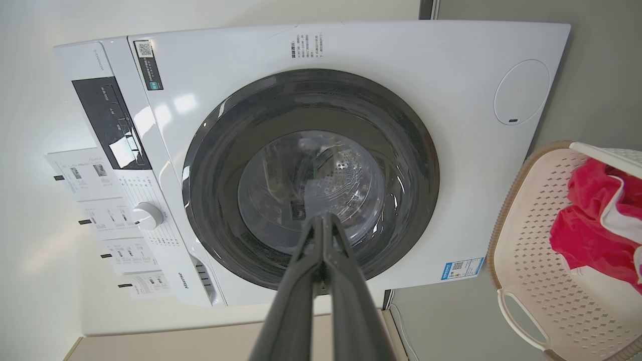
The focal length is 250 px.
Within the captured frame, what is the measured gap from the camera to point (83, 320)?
1.614 m

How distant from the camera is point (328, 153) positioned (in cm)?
50.4

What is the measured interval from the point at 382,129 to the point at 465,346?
88.5cm

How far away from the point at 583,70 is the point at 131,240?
5.876 ft

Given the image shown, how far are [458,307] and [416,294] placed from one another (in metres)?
0.422

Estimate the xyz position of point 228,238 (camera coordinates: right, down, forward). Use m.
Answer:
(-0.197, 0.085, 0.530)

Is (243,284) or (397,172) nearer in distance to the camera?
(397,172)

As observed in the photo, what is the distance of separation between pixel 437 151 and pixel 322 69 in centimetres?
27.3

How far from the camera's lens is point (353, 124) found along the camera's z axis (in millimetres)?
433

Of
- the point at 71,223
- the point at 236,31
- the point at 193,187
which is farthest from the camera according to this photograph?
the point at 71,223

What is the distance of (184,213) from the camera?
522 mm

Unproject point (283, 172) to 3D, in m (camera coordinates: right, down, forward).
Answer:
(-0.078, -0.055, 0.514)

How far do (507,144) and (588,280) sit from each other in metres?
0.288

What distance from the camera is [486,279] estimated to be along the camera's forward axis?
27.91 inches

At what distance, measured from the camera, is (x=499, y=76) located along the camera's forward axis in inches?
16.87

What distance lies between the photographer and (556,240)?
0.456 meters

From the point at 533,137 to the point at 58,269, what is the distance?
2234mm

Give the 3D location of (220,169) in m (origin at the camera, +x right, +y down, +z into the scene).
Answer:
(-0.182, -0.053, 0.447)

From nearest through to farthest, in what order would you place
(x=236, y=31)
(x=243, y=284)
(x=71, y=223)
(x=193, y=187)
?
(x=236, y=31) → (x=193, y=187) → (x=243, y=284) → (x=71, y=223)

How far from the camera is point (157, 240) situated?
1.851 feet

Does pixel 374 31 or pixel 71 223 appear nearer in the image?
pixel 374 31

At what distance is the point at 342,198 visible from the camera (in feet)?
1.851
